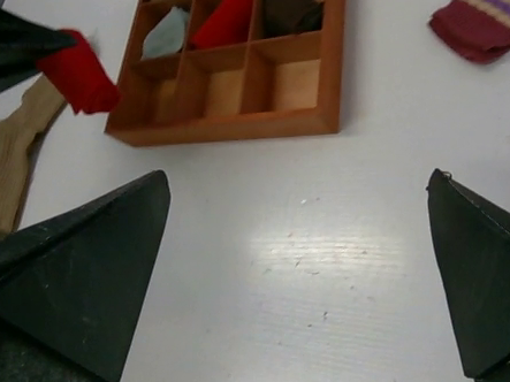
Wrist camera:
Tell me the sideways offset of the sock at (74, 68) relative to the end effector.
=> Approximately 219 mm to the left.
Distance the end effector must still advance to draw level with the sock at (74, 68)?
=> Still 230 mm.
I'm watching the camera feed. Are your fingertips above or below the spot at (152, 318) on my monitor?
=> The fingertips appear above the spot at (152, 318) in the picture.
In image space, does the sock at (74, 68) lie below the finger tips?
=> No.
